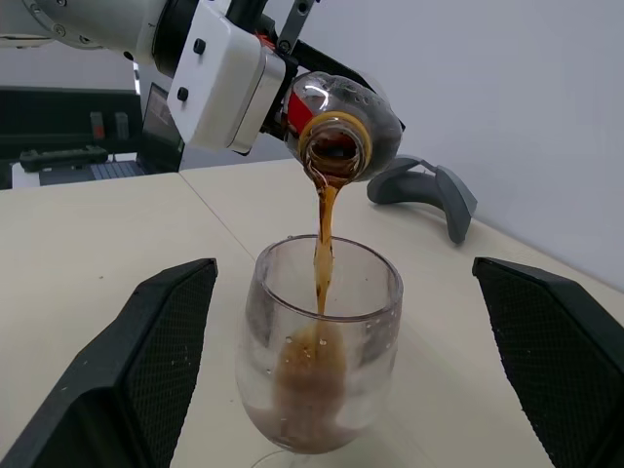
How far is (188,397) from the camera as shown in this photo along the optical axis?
0.078 m

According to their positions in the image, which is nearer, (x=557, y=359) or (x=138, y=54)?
(x=557, y=359)

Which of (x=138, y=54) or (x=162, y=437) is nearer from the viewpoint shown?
(x=162, y=437)

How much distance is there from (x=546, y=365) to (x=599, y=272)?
55.2cm

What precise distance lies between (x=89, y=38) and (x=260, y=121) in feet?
0.377

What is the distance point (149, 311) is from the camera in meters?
0.067

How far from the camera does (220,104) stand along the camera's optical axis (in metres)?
0.136

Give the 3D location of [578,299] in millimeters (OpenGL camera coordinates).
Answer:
(49, -12, -70)

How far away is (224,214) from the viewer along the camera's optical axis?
0.539 metres

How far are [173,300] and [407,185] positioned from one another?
54.6cm

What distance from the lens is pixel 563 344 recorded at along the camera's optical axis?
6.8 cm

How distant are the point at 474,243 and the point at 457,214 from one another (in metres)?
0.066

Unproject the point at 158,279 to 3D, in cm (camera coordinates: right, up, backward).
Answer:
(-3.3, -1.0, -8.1)

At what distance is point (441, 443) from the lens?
27.2cm

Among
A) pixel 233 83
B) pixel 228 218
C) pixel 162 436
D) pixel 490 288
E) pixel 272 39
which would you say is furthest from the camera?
pixel 228 218

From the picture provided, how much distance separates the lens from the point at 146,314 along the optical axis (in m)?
0.067

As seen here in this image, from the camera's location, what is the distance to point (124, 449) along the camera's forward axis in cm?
5.9
